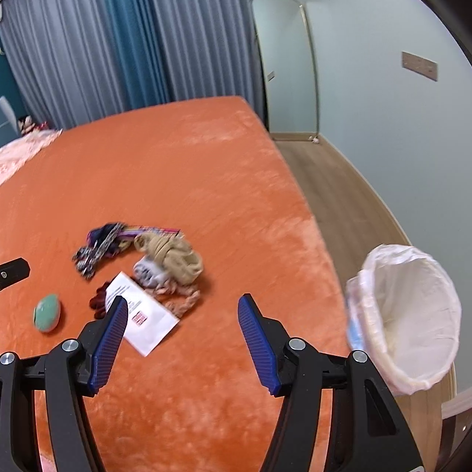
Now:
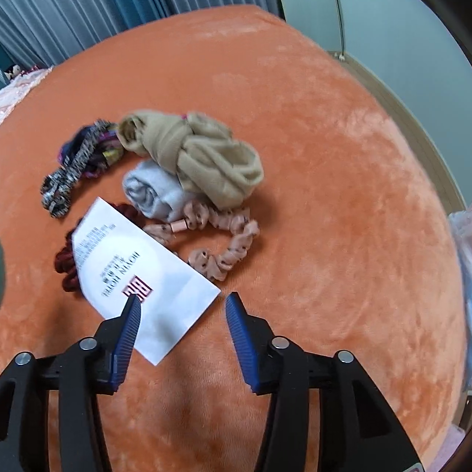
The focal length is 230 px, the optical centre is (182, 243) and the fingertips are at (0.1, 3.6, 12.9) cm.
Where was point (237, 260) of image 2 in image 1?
[188, 308]
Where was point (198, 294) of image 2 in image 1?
[168, 322]
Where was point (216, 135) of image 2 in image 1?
[182, 249]
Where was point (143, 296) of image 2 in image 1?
[141, 322]
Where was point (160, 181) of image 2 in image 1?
[154, 268]
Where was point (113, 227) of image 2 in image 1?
[128, 287]
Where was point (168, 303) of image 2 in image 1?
[153, 325]
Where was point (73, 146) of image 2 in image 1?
[100, 234]
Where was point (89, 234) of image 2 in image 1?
[116, 290]
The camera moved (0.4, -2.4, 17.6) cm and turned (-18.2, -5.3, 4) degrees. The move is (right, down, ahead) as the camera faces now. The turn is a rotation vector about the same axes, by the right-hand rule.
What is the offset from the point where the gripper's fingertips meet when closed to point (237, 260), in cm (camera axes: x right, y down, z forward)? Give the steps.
In image 1: (188, 308)
Lens distortion: too large to triangulate
Estimated depth: about 14.6 cm
Right of the camera = (x - centre x) * depth / focal length = (237 - 182) * 14.6 / 230 = 3.5 cm
Down from the camera = (y - centre y) * depth / focal length = (260 - 243) * 14.6 / 230 = 1.1 cm
From the fingertips = (right, down, depth) - fingertips = (3.5, 1.1, 14.6) - (0.1, 3.6, 12.9) = (3.4, -2.5, 1.7) cm
Between the fingers? no
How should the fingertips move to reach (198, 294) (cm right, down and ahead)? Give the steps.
In image 1: (168, 322)
Lens distortion: too large to triangulate
Estimated depth: about 14.3 cm
Right of the camera = (x - centre x) * depth / focal length = (198 - 182) * 14.3 / 230 = 1.0 cm
Down from the camera = (y - centre y) * depth / focal length = (294 - 243) * 14.3 / 230 = 3.2 cm
From the fingertips = (right, down, depth) - fingertips = (1.0, 3.2, 14.3) - (0.1, 3.6, 12.9) = (0.9, -0.4, 1.4) cm
Between the fingers? maybe
